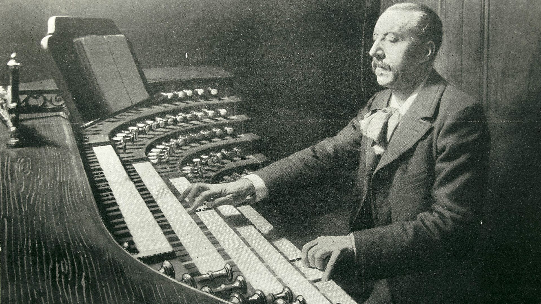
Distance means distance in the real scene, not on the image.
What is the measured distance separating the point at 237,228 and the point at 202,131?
83 cm

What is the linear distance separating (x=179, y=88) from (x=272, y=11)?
0.91 m

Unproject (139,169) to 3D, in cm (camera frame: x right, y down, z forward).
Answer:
(-59, 8, 195)

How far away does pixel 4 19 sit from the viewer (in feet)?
6.74

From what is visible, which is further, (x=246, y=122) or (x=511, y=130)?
(x=246, y=122)

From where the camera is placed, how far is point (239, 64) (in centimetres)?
216

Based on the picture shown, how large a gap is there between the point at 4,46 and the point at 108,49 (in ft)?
1.64

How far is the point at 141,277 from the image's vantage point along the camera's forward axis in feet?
3.12

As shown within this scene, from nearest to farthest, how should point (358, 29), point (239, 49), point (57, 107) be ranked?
point (358, 29)
point (239, 49)
point (57, 107)

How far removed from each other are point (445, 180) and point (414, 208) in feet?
0.48

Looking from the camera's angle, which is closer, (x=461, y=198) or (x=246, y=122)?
(x=461, y=198)

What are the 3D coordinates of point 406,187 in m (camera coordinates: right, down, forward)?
(0.46, 0.12, 1.48)

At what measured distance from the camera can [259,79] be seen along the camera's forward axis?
2061mm

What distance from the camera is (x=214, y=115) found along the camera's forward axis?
97.9 inches

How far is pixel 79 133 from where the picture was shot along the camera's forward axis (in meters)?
2.27

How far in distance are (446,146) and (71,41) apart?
6.40ft

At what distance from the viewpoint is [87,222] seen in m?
1.20

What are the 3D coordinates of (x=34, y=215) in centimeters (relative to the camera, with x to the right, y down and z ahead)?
(-67, 18, 124)

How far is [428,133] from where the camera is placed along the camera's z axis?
1.44 metres

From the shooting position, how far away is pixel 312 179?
74.0 inches

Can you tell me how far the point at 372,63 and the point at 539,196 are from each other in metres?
0.76

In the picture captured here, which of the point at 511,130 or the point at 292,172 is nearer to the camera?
the point at 511,130

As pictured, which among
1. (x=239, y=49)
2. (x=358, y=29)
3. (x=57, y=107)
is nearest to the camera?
(x=358, y=29)
